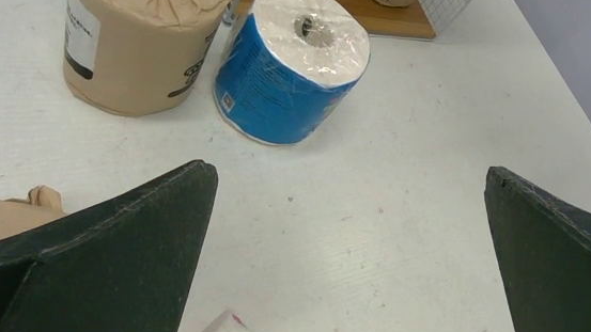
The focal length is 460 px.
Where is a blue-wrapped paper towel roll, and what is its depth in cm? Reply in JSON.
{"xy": [298, 43], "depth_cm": 36.8}
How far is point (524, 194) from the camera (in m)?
0.115
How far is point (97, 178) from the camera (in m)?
0.338
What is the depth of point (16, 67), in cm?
35.0
